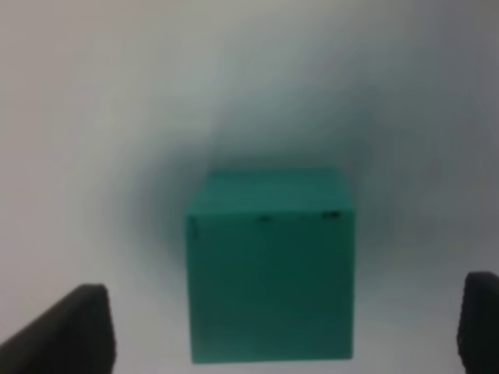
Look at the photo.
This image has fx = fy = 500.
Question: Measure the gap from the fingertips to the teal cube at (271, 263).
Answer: Distance is 1.3 centimeters.

